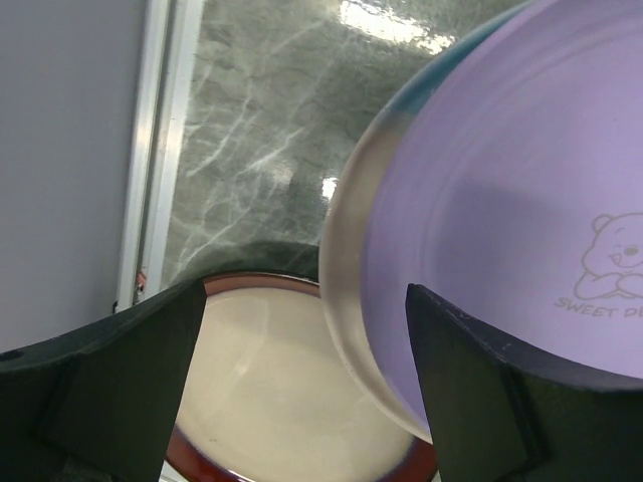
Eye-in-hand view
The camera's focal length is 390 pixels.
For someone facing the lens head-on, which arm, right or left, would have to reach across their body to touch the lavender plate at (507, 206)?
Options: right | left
right
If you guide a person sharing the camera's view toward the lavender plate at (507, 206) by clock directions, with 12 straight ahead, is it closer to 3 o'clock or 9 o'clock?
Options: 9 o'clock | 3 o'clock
3 o'clock
